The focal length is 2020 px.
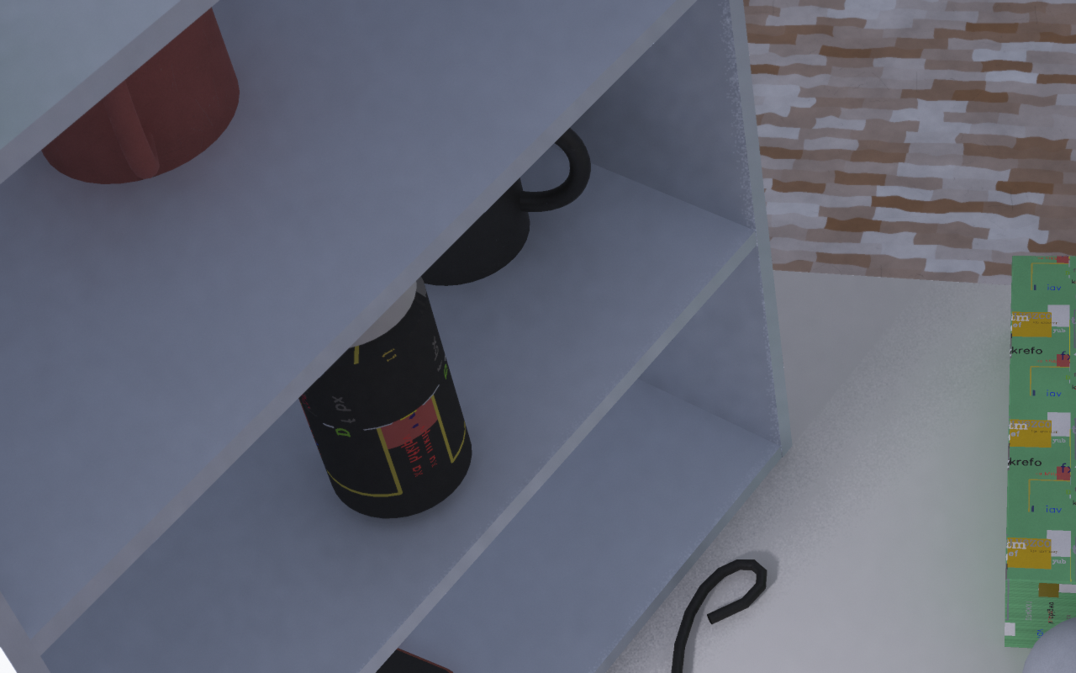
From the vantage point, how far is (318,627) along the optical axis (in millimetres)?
846

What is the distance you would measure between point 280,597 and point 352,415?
9.5 centimetres

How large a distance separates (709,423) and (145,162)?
17.08 inches

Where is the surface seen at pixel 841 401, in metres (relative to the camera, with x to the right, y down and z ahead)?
(0.166, 0.036, 1.106)

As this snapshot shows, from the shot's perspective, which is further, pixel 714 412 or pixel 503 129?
pixel 714 412

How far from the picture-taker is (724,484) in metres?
1.07

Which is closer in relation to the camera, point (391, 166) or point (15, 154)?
point (15, 154)

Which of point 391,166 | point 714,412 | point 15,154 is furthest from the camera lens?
point 714,412

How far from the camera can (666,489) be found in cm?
107.3

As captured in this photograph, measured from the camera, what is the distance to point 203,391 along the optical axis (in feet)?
2.37

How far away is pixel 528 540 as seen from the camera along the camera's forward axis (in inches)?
41.91

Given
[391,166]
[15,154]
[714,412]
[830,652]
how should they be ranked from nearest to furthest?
[15,154], [391,166], [830,652], [714,412]

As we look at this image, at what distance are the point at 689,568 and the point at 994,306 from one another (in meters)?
0.24

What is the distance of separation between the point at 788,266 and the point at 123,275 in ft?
5.75

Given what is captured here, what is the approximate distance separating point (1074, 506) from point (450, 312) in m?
0.31

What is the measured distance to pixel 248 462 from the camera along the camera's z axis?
3.000ft

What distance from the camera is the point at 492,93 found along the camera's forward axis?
80.6 cm

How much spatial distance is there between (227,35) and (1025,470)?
1.430 feet

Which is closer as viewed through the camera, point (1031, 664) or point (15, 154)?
point (15, 154)

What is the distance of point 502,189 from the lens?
77.8cm

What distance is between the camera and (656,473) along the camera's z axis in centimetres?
108.1

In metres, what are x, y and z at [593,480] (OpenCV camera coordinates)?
(0.030, 0.077, 1.084)

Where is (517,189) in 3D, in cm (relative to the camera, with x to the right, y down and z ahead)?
(-1.0, -7.0, 96.1)
